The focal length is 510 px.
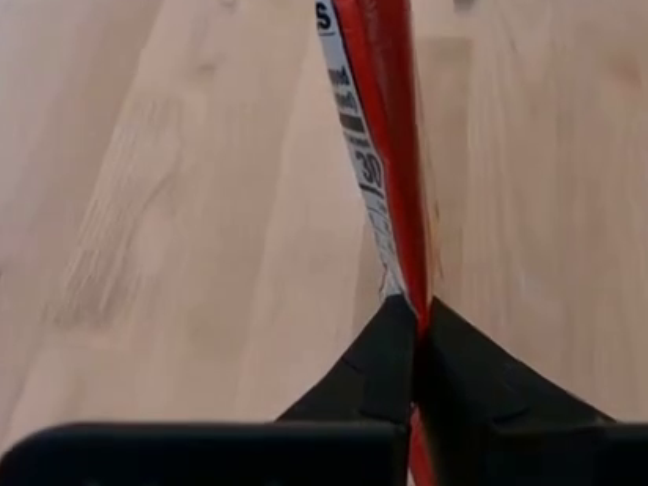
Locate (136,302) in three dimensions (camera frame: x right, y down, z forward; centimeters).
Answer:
(-8.6, 2.8, 24.4)

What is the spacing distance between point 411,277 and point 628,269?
17.9 cm

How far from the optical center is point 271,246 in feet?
0.81

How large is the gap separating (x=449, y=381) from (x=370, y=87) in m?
0.05

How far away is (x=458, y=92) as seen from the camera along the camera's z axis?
271mm

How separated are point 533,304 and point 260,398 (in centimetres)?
12.7

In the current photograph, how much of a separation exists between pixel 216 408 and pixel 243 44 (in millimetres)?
201

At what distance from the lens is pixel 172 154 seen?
27.4cm

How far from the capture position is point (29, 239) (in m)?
0.26

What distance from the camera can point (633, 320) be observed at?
214mm

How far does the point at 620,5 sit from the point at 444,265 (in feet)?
0.65

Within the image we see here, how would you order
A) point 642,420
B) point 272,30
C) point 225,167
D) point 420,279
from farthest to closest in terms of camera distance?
point 272,30 → point 225,167 → point 642,420 → point 420,279

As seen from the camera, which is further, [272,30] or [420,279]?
[272,30]

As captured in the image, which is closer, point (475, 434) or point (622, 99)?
point (475, 434)

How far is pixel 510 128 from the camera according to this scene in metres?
0.26

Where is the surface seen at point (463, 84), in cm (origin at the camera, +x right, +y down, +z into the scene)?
(7.7, -8.7, 27.3)

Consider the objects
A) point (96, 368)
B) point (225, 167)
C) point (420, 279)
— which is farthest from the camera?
point (225, 167)

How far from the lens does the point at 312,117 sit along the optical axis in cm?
27.4

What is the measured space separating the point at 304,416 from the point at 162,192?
0.22m

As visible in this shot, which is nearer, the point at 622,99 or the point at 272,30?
the point at 622,99

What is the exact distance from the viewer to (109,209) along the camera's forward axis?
26.5 centimetres

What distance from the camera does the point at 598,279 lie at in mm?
223

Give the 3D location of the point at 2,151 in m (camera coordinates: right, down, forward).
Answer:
(-0.171, -0.049, 0.286)
